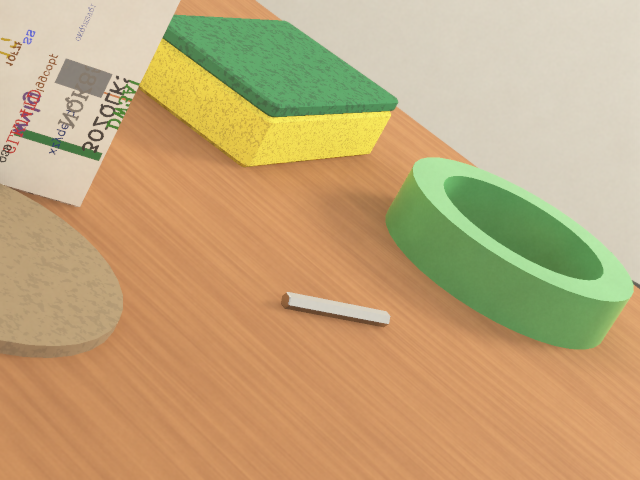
<question>distance from camera to point (287, 32)?</question>
<answer>69.6 centimetres</answer>
<question>How much is the distance from the sponge at (264, 91) to point (125, 131)?</question>
<answer>5.9 centimetres</answer>
<question>From this vantage point, how far off is the sponge at (264, 91)?</question>
<answer>60.3 centimetres</answer>
<question>Give me the range from the camera to point (125, 131).</question>
<answer>58.1 centimetres</answer>
